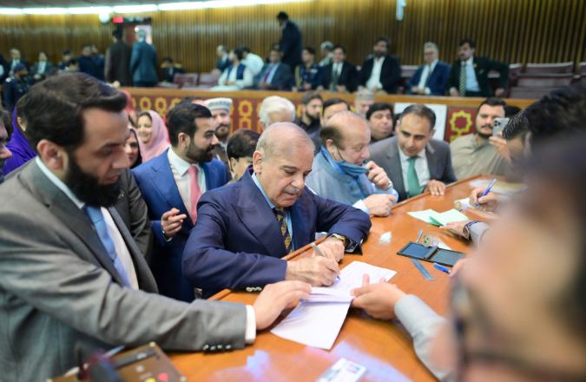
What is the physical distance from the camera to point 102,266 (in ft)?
4.06

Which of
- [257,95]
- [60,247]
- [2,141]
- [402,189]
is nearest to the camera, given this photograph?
[60,247]

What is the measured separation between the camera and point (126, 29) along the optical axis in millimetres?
10555

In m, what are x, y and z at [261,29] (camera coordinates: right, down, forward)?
(-1.04, -5.37, 13.54)

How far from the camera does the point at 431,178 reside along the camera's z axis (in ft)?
11.9

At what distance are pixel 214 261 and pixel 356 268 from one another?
0.60 m

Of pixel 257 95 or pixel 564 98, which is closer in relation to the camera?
pixel 564 98

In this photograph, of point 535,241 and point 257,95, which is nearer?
point 535,241

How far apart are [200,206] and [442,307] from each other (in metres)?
1.12

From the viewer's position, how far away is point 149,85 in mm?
9227

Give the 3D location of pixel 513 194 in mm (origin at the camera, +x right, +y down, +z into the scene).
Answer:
(314, 6, 578)

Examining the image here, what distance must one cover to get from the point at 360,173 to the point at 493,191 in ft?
2.92

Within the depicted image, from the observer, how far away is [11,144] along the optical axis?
2797 millimetres

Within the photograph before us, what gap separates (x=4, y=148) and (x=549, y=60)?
444 inches

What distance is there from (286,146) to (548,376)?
1.53 metres

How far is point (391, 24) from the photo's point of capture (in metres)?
11.4

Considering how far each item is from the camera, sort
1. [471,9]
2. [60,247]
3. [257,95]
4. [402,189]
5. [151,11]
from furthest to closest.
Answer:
[151,11]
[471,9]
[257,95]
[402,189]
[60,247]

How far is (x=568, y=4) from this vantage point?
9406mm

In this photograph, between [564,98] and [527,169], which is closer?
[527,169]

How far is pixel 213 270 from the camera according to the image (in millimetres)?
1502

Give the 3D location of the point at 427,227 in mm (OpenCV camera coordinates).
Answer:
(775, 207, 2338)

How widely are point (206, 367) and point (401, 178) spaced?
2810mm

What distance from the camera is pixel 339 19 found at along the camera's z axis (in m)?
12.1
